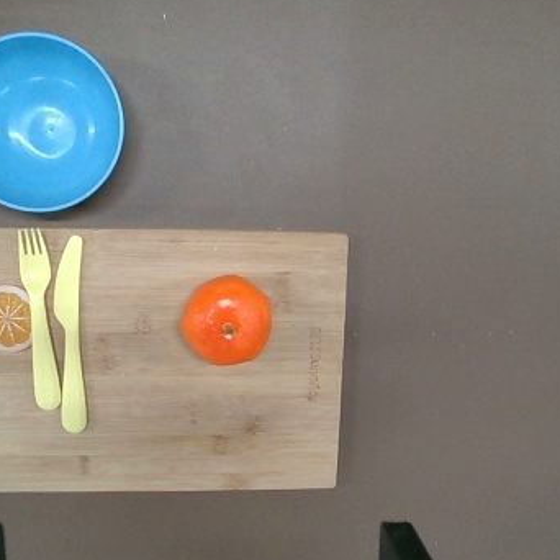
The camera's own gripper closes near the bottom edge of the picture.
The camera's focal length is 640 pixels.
Query: Work out how the tool tip must move in its own frame to touch the orange @ (226, 320).
Result: Right: 0.1 in, up: 0.6 in, forward: 13.4 in.
